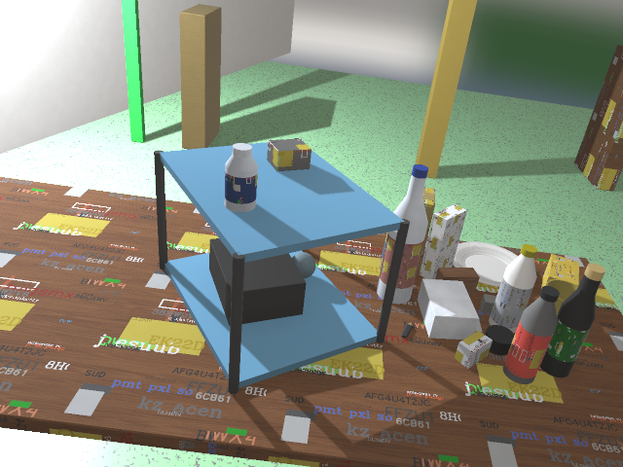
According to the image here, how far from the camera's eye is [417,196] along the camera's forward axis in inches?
41.08

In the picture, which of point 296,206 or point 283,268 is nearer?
point 296,206

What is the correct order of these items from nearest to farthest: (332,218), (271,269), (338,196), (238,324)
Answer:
(238,324) → (332,218) → (338,196) → (271,269)

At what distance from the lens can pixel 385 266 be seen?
112.3cm

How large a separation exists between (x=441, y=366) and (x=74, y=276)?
2.454 ft

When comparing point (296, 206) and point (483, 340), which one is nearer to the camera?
point (296, 206)

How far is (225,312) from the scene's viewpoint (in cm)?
104.1

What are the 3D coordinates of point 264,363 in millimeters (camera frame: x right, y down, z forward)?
(-81, 224, 942)

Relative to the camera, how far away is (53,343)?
96.0 cm

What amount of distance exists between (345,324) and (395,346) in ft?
0.349

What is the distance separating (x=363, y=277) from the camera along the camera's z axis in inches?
48.10

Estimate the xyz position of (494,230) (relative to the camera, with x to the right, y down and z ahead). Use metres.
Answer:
(0.967, -0.018, 2.791)

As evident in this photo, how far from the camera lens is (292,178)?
1012 mm

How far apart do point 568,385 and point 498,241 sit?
178.8 centimetres

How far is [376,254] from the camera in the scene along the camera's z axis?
131.4cm

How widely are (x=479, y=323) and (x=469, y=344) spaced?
0.139m

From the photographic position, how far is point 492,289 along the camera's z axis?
1230 millimetres
